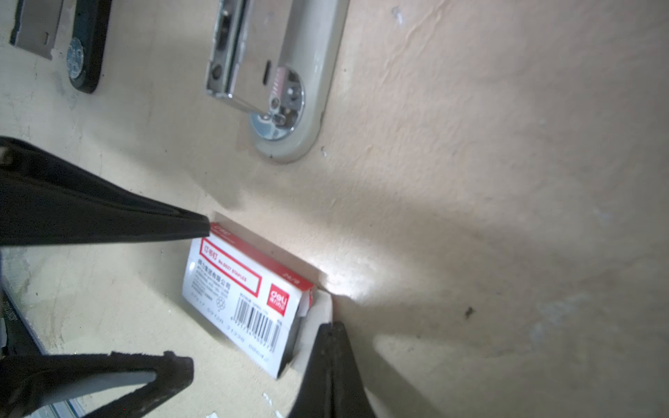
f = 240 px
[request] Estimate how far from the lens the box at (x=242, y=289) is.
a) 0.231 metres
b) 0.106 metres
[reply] b
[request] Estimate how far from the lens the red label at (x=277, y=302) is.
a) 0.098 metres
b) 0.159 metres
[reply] a
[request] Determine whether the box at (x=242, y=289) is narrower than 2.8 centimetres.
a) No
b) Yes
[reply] a
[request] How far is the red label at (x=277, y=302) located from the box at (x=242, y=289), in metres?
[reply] 0.020 metres
